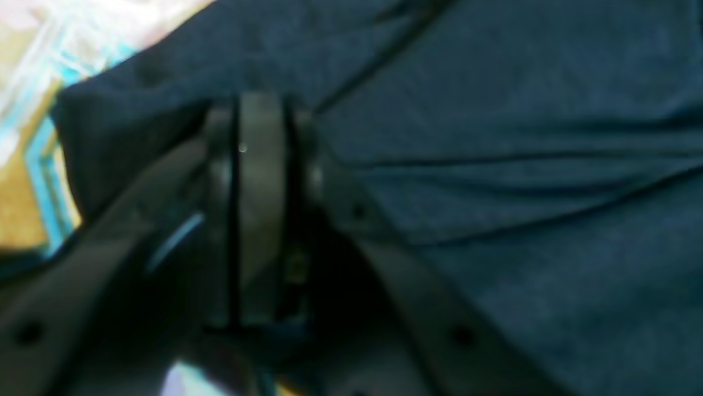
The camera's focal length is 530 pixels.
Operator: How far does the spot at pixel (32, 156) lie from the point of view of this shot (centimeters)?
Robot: Around 9.8cm.
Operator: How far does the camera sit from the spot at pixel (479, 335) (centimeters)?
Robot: Around 6.7cm.
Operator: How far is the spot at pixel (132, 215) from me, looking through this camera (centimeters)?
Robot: Around 7.6cm.
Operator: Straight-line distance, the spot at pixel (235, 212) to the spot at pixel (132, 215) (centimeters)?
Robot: Around 1.9cm.
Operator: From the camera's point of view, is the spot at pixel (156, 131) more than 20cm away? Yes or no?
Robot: No.
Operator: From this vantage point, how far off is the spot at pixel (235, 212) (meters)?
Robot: Around 0.090m.
